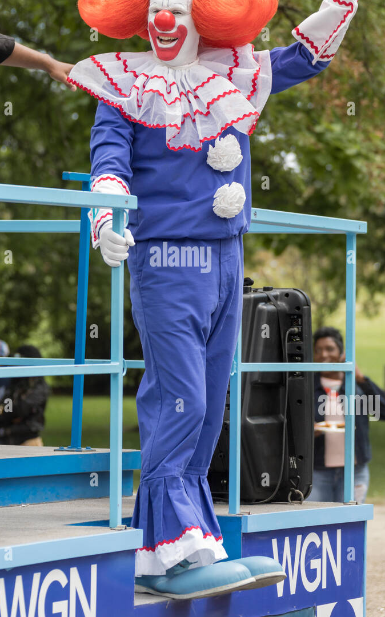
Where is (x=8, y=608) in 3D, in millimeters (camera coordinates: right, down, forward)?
(-450, 735, 5330)

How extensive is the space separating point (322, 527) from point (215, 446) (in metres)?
1.02

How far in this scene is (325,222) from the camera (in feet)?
25.3

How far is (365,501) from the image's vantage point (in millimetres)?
17777

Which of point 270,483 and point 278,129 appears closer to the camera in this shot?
point 270,483

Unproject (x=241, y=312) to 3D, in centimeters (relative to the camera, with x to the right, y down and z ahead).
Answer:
(15, 1, 681)

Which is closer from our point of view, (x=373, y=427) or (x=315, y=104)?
(x=315, y=104)

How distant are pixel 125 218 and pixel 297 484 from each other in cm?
202

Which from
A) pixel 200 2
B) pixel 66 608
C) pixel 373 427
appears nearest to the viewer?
pixel 66 608

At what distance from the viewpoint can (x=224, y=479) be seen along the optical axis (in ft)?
25.6

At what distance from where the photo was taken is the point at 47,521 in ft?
21.6

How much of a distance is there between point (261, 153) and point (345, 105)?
2.66 meters

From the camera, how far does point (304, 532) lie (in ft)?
24.5

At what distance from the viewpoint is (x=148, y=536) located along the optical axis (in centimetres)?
641

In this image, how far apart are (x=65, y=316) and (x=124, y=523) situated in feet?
68.4

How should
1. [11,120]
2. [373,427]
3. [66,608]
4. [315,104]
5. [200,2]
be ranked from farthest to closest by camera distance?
[373,427]
[11,120]
[315,104]
[200,2]
[66,608]

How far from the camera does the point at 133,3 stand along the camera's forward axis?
22.7 feet

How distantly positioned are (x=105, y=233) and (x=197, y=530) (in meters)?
0.95

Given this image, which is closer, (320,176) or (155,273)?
(155,273)

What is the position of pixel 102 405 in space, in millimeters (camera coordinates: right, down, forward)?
(-1687, 1820, 40795)

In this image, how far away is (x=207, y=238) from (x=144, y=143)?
0.37 meters

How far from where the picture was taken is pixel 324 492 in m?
13.2

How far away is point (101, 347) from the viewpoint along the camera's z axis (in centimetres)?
3800
